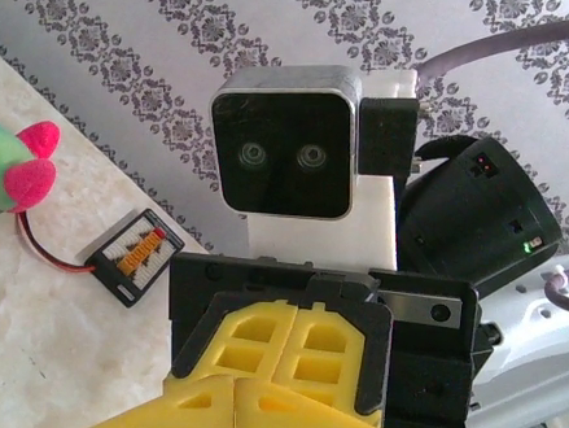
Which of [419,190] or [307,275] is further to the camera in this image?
[419,190]

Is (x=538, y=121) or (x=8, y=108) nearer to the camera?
(x=8, y=108)

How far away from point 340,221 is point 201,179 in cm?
58.9

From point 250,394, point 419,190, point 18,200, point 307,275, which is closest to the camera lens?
point 250,394

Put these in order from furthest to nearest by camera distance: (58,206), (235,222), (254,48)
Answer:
(235,222)
(254,48)
(58,206)

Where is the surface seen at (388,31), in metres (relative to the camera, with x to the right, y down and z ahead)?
(0.125, -0.222, 0.636)

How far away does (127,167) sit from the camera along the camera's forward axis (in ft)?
2.451

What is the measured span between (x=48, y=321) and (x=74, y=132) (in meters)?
0.300

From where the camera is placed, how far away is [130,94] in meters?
0.705

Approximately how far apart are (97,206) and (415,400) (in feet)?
1.626

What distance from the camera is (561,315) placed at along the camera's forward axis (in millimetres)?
316

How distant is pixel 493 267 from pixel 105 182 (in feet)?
1.665

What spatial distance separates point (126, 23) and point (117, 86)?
0.282 ft

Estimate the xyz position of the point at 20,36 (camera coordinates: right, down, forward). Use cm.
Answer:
(-37.7, -25.3, 69.1)

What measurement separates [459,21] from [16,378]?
599 mm

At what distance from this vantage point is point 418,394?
0.542 ft

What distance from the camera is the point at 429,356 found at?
0.164 meters

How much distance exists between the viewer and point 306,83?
0.142m

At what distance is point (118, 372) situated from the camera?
17.81 inches

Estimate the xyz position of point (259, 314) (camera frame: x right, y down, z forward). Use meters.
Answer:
(-0.007, 0.028, 0.141)

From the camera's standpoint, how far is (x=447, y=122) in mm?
677

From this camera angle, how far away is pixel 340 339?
0.134 metres

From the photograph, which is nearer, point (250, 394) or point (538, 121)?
point (250, 394)
